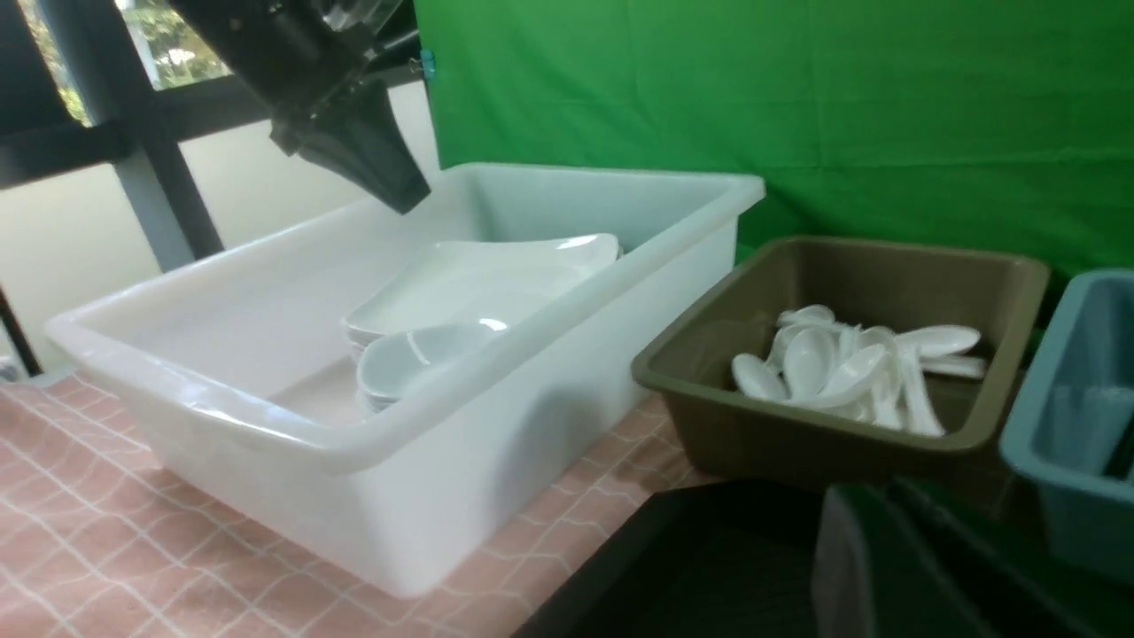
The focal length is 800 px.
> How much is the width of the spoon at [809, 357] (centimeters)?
4.3
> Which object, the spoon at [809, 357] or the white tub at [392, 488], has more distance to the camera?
spoon
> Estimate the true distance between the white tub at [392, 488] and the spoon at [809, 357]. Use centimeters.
35.2
